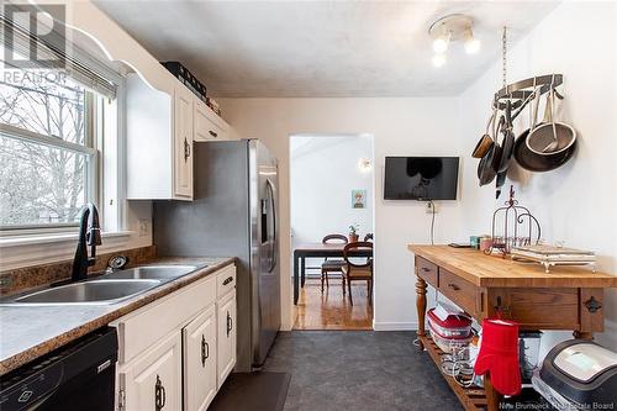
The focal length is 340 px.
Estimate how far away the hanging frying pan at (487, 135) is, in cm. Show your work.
Edge pixels: (497, 111), (474, 158)
Actual size ≈ 36.3 cm
Size in pixels = sqrt((497 - 474)^2 + (158 - 111)^2) = 52 px
Distance from the camera = focal length * actual size / size in pixels = 340 * 36.3 / 52 = 237.3 cm
